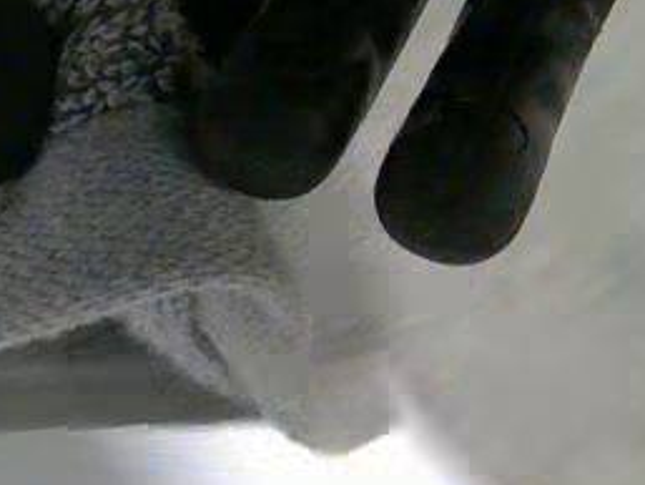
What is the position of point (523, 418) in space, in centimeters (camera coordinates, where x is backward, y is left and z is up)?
(-60.9, -11.5, -10.4)

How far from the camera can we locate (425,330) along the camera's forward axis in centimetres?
62.3

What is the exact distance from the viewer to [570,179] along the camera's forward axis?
1.916 feet

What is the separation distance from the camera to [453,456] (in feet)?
2.053

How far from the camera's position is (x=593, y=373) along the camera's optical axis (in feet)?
1.947

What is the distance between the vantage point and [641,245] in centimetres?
57.7

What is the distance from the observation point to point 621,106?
1.874 feet

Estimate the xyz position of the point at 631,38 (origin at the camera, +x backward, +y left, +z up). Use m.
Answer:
(-0.565, -0.161, 0.108)

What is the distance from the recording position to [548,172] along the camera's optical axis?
0.588 m

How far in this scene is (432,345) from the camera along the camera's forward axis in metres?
0.622

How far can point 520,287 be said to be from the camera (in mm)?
601

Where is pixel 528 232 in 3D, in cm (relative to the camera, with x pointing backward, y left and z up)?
(-59.5, -11.4, 0.5)
